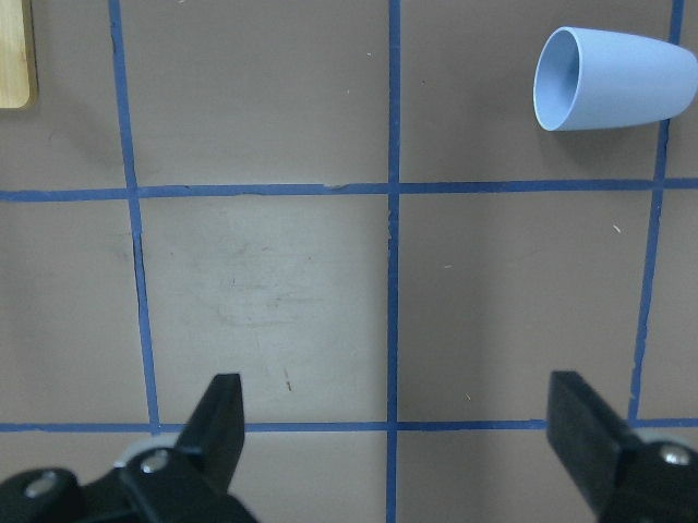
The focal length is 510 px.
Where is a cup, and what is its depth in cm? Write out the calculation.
Position in the image: (600, 78)
Edges: (615, 33), (615, 126)
Size in the image = 126 - 33 = 93 px
True size: about 6.9 cm
Distance = focal length * true size / size in the image = 510 * 6.9 / 93 = 37.8 cm
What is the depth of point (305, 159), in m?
0.456
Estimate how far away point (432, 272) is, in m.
0.477
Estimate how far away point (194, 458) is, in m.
0.108
